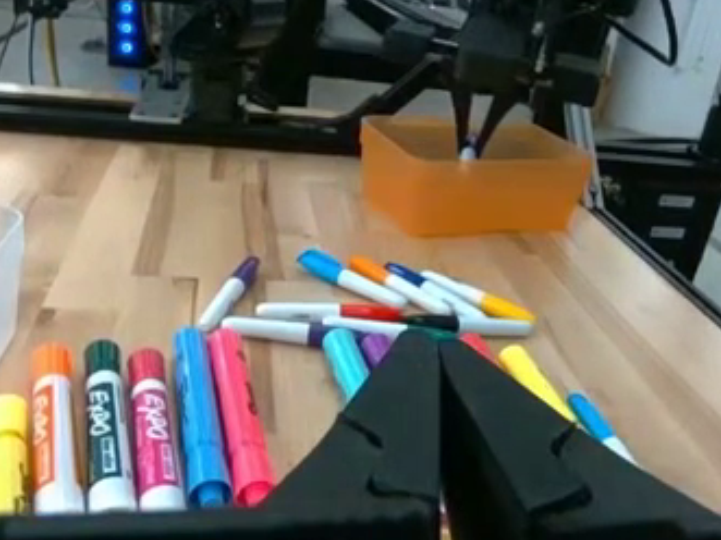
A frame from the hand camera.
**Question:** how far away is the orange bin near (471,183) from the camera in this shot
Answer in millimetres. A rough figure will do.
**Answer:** 586 millimeters

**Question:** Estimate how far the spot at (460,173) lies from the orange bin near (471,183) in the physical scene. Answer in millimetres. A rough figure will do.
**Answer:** 16 millimeters

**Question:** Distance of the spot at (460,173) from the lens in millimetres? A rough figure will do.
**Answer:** 577 millimeters

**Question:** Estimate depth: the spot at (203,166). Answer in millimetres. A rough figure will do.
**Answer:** 686 millimeters

